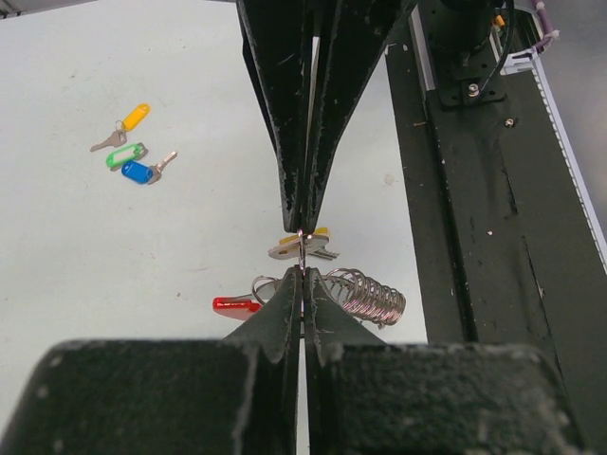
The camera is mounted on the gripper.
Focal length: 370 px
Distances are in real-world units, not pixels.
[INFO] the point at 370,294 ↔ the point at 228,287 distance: 22.1 cm.
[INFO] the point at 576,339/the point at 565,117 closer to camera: The point at 576,339.
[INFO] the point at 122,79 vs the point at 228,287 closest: The point at 228,287.
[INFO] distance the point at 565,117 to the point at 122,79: 57.5 cm.
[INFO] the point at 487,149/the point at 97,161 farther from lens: The point at 97,161.
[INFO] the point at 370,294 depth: 20.0 cm.
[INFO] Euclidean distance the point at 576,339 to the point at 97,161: 56.5 cm.
